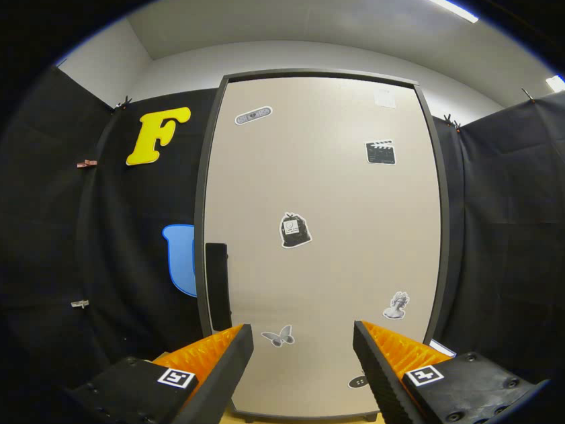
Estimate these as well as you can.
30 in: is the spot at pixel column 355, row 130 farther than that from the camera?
no
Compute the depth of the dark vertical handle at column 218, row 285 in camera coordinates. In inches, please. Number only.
11.2
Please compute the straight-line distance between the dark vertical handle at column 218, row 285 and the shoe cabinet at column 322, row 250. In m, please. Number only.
0.154
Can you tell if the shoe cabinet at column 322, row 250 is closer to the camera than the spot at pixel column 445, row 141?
yes
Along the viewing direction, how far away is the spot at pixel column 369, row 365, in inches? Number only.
3.5
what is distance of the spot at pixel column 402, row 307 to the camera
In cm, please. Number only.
25.8
